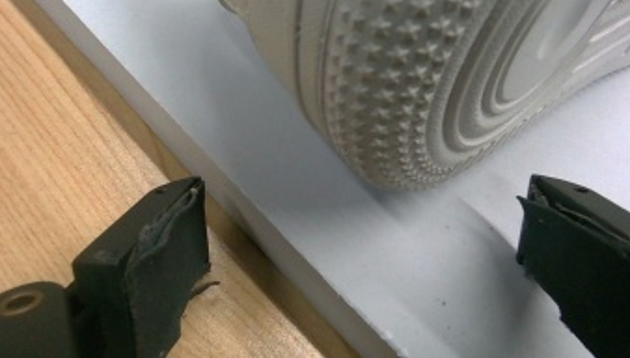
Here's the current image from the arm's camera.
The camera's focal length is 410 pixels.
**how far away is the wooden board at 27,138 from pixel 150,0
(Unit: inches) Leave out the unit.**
2

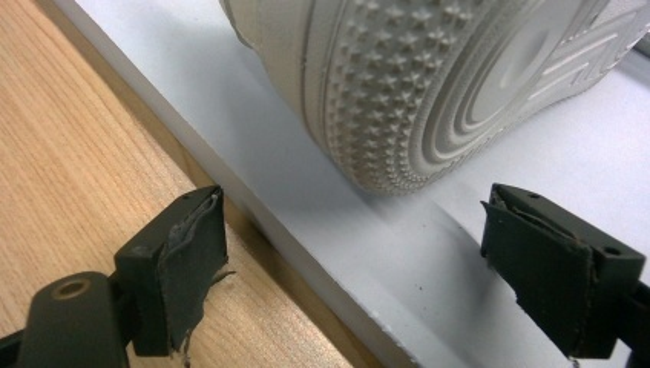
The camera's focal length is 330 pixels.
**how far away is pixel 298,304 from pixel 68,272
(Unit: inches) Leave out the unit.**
3

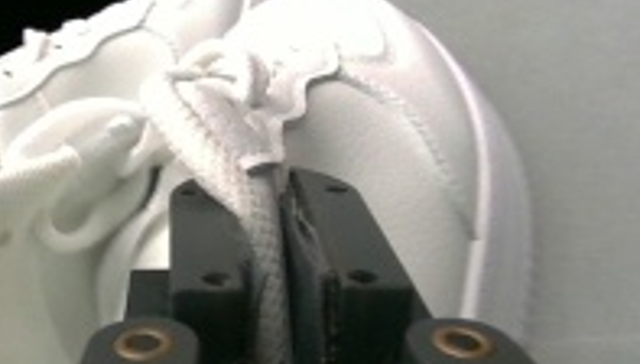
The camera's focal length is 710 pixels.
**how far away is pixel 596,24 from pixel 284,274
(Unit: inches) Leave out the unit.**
7

